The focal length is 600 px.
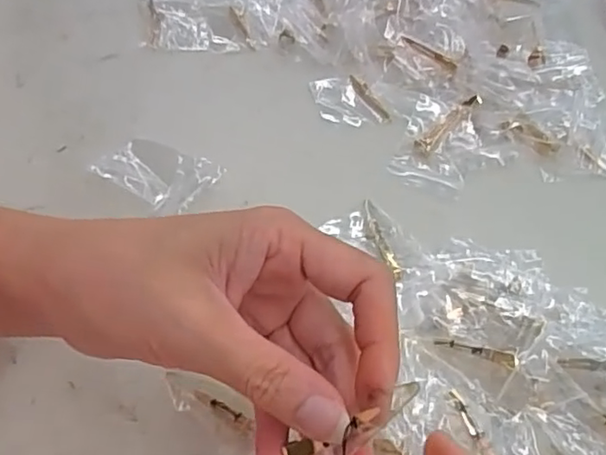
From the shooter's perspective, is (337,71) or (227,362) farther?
(337,71)

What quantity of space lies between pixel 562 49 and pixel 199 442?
342mm

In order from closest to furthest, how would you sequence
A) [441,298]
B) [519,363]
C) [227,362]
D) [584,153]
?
[227,362]
[519,363]
[441,298]
[584,153]

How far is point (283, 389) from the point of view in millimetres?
197

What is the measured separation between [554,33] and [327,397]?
0.344 meters

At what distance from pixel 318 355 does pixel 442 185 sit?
173 millimetres

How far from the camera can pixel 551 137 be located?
36.5cm

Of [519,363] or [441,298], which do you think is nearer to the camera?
[519,363]

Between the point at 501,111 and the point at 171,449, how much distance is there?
0.910 feet

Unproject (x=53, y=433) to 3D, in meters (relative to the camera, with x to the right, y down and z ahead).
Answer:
(-0.112, 0.094, 0.283)

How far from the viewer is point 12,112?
0.409m

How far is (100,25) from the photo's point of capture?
0.452m

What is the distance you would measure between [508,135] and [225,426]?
243 mm

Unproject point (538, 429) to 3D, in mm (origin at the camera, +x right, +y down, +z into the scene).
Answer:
(101, 87, 246)

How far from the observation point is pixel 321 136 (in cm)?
39.8

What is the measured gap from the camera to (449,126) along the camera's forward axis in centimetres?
37.8

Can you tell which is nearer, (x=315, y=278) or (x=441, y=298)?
(x=315, y=278)

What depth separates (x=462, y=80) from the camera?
1.291ft

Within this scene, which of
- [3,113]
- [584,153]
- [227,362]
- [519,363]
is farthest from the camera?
[3,113]

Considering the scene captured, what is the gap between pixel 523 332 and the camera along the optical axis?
28.4 cm

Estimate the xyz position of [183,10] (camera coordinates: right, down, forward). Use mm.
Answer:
(-87, -161, 459)

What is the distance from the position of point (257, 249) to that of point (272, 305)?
30mm

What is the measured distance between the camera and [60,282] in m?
0.204
